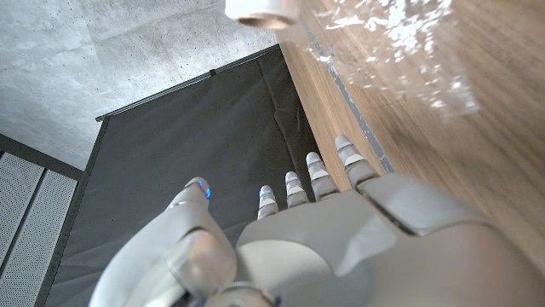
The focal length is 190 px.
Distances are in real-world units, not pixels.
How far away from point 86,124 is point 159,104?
1.874 ft

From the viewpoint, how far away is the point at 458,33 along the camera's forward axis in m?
0.123

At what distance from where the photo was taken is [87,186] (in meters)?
0.710

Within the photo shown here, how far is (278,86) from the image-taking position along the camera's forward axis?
29.51 inches

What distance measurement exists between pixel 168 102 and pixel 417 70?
922 mm

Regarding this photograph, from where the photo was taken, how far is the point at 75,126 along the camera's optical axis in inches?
41.80

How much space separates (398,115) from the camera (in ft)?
0.639

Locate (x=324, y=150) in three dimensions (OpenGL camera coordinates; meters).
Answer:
(0.148, 0.020, -0.504)

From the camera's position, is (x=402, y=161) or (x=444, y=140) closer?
(x=444, y=140)

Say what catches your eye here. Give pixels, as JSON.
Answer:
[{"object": "film", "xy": [400, 51]}]

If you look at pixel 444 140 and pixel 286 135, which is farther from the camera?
pixel 286 135

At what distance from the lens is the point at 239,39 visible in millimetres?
901

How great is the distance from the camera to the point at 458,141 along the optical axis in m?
0.139

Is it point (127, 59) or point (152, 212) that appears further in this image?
point (127, 59)

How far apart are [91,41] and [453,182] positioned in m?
1.168

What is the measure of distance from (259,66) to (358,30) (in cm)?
67.7

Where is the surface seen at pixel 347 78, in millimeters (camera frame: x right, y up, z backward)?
(119, 110, -283)

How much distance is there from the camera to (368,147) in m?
0.272
